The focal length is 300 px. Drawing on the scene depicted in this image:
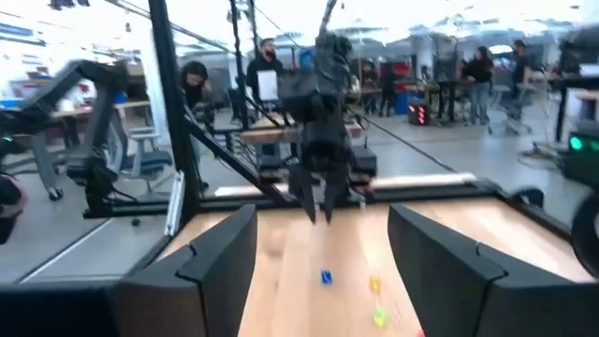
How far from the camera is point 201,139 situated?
0.702 metres

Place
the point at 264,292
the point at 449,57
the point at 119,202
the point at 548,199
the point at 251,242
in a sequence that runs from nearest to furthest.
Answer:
1. the point at 251,242
2. the point at 264,292
3. the point at 119,202
4. the point at 548,199
5. the point at 449,57

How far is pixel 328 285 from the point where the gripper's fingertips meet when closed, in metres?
0.373

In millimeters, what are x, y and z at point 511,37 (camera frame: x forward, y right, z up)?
(4546, 3216, 1939)

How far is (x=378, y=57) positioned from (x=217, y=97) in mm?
3747

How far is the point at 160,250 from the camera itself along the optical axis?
0.582 meters

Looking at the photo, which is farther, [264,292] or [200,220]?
[200,220]

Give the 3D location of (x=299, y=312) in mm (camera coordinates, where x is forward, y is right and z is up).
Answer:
(398, 2, -191)

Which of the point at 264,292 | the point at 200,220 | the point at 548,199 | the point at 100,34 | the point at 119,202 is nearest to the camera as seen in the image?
the point at 264,292

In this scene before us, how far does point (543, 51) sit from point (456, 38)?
117.9cm

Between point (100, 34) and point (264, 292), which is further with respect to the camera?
point (100, 34)

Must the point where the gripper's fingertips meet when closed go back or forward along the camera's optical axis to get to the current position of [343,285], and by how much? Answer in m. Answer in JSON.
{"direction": "forward", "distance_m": 0.335}

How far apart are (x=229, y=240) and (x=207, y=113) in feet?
6.650

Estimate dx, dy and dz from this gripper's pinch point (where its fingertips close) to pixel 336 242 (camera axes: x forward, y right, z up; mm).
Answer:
(454, 60, -122)

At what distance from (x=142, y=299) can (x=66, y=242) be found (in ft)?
9.527

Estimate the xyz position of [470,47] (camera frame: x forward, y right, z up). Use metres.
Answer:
(4.800, 2.736, 1.896)

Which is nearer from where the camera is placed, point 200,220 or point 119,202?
point 200,220

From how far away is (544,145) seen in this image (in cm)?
365.6

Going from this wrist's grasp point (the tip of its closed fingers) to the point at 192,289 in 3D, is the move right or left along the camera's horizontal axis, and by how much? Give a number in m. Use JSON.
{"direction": "left", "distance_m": 0.030}

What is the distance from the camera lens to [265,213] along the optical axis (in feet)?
2.360

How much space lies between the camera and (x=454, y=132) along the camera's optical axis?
5.169m

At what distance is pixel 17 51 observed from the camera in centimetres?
366.7

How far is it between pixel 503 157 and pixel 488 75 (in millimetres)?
1758

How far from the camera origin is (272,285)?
1.491ft

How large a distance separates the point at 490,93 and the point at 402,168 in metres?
2.712

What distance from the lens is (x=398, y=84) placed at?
17.311 feet

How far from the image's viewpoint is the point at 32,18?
12.293 feet
